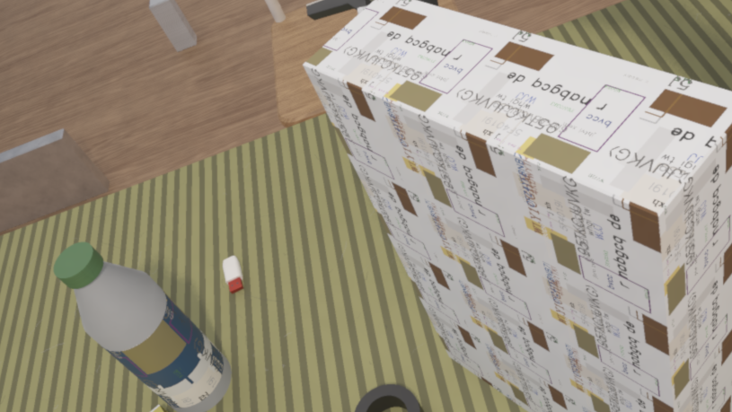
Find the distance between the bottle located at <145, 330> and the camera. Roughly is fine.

~53 cm

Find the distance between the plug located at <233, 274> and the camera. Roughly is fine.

~69 cm

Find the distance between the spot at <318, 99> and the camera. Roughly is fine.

~161 cm

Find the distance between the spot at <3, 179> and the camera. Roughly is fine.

~232 cm

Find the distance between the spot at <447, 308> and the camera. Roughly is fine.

~48 cm

